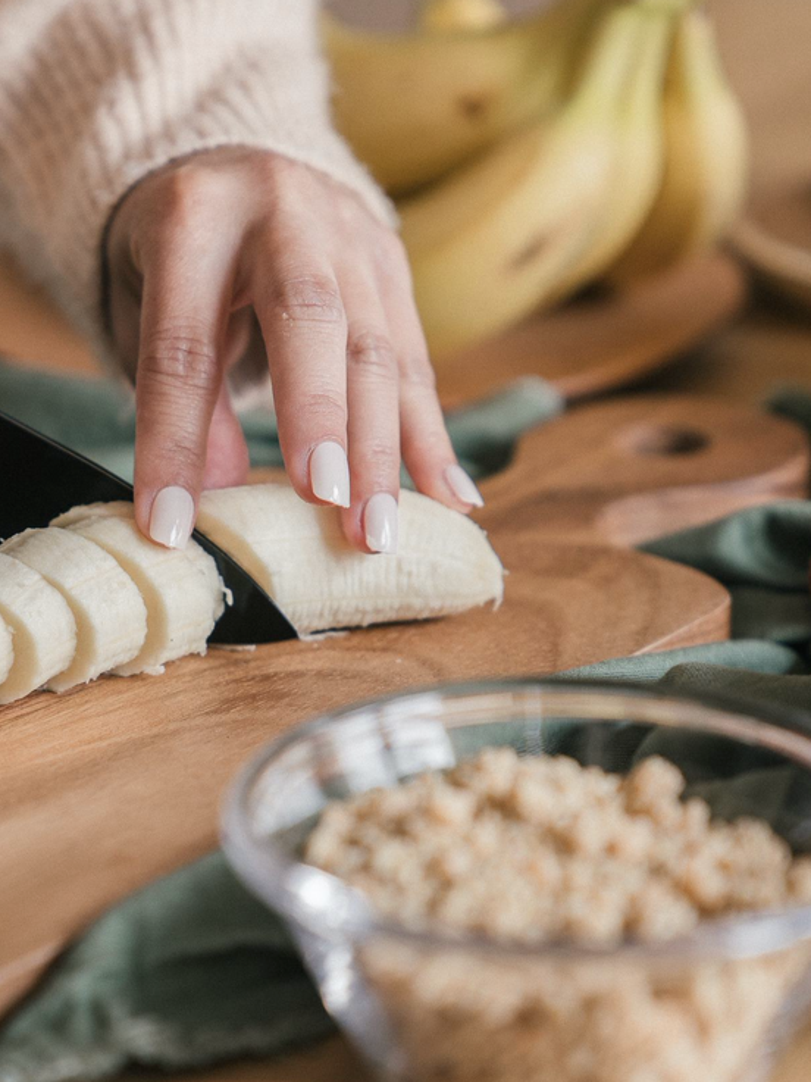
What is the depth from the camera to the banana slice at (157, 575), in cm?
63.8
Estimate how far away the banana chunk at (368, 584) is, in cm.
65.4
